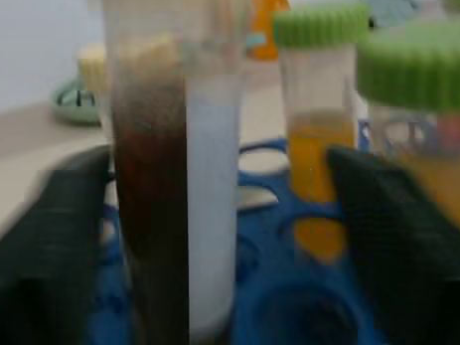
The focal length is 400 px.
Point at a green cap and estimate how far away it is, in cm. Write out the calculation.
Location: (327, 23)
Edges: (274, 30), (369, 19)
Size in the image = √((369 - 274)² + (30 - 19)²) = 96 px
Actual size ≈ 3.3 cm
Depth = focal length × actual size / size in the image = 400 × 3.3 / 96 = 13.8 cm
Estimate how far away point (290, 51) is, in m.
0.138
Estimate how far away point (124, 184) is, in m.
0.084
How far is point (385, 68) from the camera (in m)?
0.081
